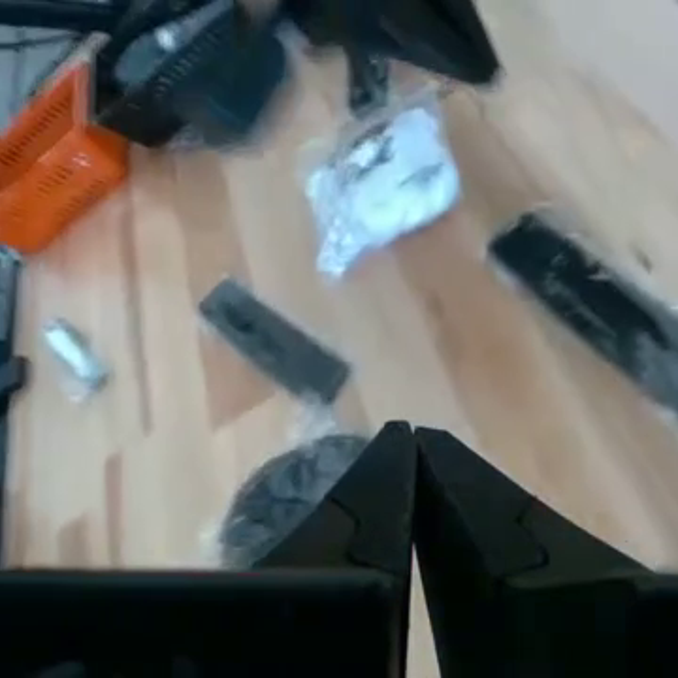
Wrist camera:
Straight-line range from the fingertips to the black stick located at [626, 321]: 6.5 inches.
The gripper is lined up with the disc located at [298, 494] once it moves 1.5 inches to the left and 4.3 inches down.
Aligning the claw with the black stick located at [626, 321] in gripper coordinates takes 3.8 inches to the right and 0.8 inches down.
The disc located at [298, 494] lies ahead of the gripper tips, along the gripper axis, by 5.6 inches.
